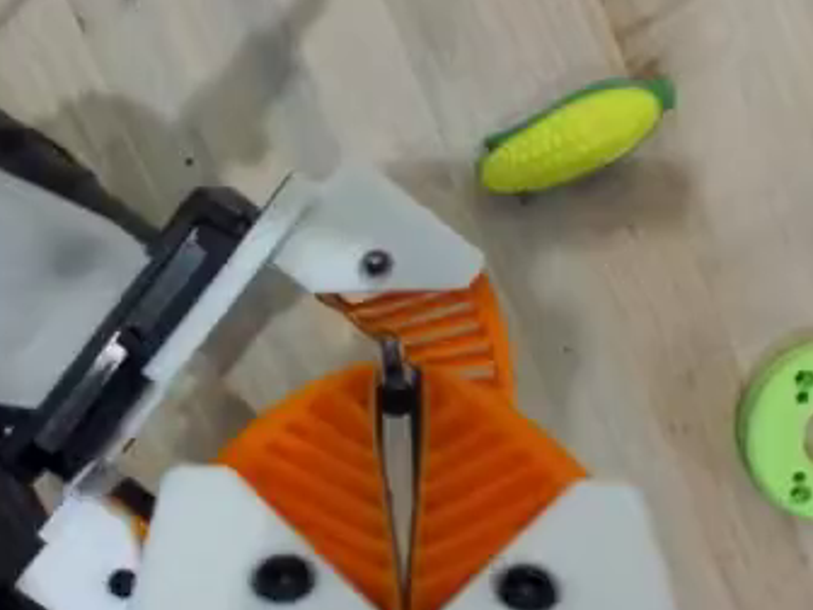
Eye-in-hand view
Q: Give me the longest visible dimension of the yellow vegetable. Measure in cm. Answer in a sentence.
A: Measured end to end, the yellow vegetable is approximately 9.2 centimetres.
Q: For a 1.6 centimetres opening, is the yellow vegetable narrow enough?
A: no
